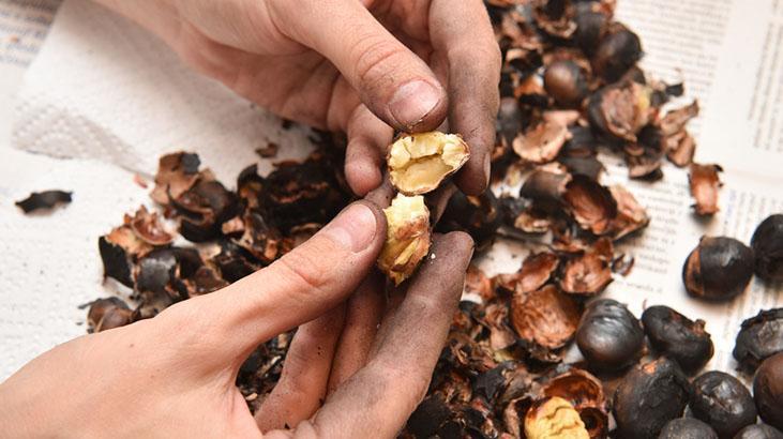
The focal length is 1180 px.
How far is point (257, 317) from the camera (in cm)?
32.8
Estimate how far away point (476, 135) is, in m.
0.376
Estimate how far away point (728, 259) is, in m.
0.430
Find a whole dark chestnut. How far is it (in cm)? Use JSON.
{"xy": [718, 269], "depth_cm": 43.0}
